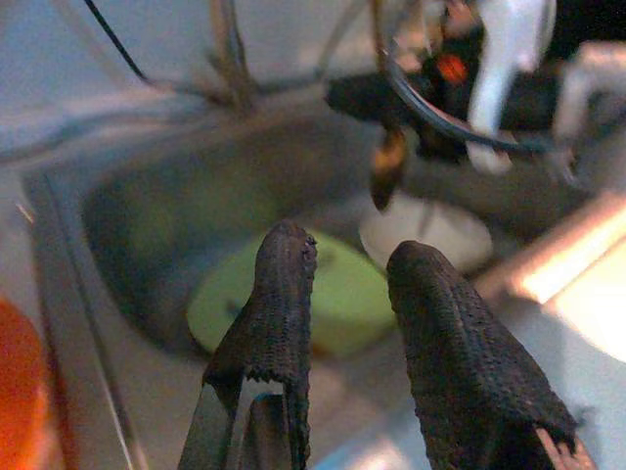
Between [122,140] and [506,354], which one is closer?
[506,354]

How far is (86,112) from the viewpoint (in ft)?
1.492

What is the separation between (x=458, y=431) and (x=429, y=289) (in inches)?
1.03

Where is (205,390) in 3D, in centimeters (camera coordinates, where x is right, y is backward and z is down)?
(-1.8, -6.2, 2.5)

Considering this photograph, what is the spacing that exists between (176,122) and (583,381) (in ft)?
1.471

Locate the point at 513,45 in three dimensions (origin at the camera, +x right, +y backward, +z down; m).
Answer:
(0.088, -0.176, -0.085)

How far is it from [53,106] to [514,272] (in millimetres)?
489

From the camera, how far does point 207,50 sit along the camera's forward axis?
0.502m

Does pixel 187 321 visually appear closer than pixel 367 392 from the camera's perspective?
No

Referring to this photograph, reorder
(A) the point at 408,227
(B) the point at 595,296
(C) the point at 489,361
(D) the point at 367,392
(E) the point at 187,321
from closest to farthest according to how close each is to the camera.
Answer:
(C) the point at 489,361 < (D) the point at 367,392 < (B) the point at 595,296 < (E) the point at 187,321 < (A) the point at 408,227

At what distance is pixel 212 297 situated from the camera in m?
0.448

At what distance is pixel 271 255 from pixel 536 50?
0.568 ft

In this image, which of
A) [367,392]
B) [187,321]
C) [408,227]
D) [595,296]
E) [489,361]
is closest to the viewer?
[489,361]

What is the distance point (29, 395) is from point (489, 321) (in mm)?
201

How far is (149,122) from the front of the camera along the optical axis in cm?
46.1

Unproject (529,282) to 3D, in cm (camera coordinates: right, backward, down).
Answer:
(12.4, -22.8, 2.8)

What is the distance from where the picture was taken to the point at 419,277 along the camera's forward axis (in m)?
0.084

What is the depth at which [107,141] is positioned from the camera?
16.61 inches

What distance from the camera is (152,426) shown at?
6.59 inches

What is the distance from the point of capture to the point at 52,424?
170 millimetres

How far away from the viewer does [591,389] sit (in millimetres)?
176

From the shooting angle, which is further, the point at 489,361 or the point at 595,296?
the point at 595,296

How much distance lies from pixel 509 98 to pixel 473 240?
1.101 ft
